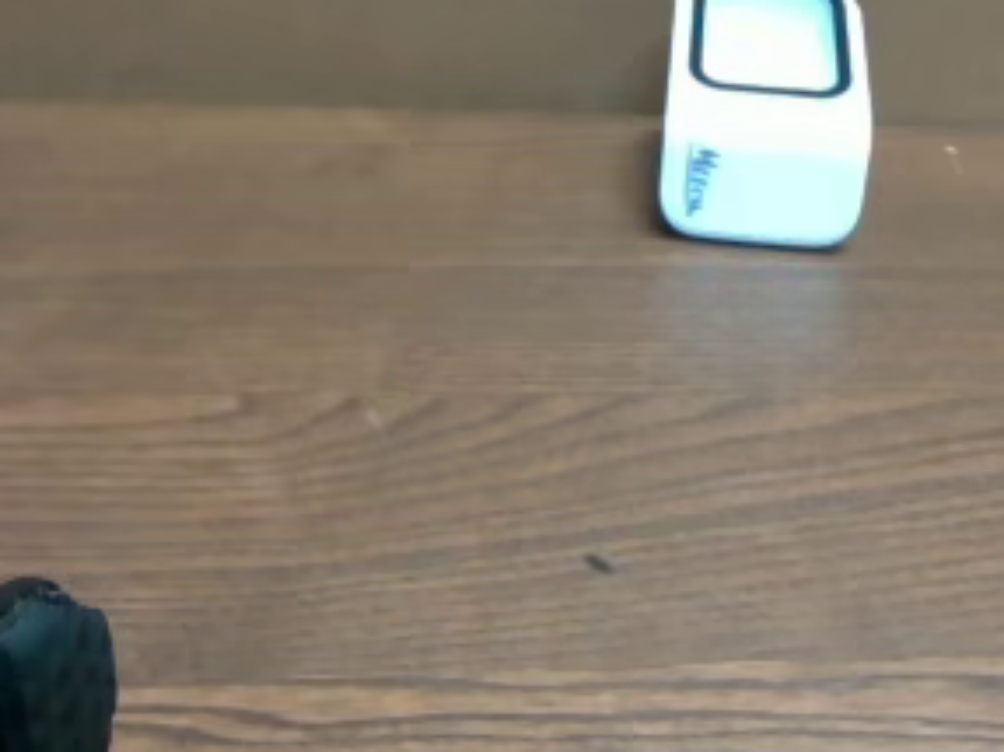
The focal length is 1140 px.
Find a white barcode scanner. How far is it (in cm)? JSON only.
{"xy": [767, 106], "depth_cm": 49.4}
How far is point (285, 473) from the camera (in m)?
0.362
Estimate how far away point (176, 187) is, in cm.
52.6
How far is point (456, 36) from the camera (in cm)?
62.3
